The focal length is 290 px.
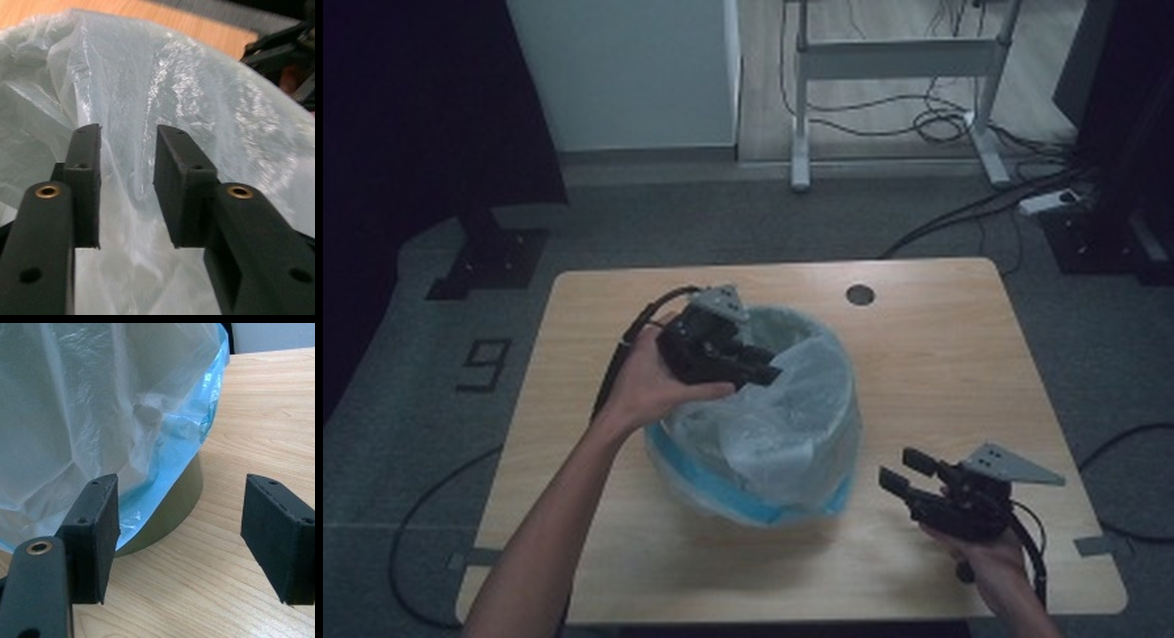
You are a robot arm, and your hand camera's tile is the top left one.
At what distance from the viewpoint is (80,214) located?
3.01 inches

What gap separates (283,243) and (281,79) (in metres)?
0.269

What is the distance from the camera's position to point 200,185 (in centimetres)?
8.2

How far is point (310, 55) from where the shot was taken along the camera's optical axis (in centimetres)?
27.4

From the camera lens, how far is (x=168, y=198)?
0.093m

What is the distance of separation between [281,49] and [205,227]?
0.837ft

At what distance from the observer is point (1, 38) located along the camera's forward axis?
5.39 inches

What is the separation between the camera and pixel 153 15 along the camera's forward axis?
0.477m

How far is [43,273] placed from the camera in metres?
0.049

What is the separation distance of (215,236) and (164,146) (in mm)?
34

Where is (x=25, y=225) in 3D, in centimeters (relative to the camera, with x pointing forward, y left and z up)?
(5.9, 2.9, -1.5)

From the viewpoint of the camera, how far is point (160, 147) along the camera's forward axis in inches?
4.01

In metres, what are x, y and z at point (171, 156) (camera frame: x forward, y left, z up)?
(0.091, -0.004, 0.000)

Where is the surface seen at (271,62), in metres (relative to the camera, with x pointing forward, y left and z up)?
(0.285, -0.104, 0.089)

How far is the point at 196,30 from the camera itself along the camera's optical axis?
0.478 metres

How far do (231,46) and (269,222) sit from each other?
45.8cm
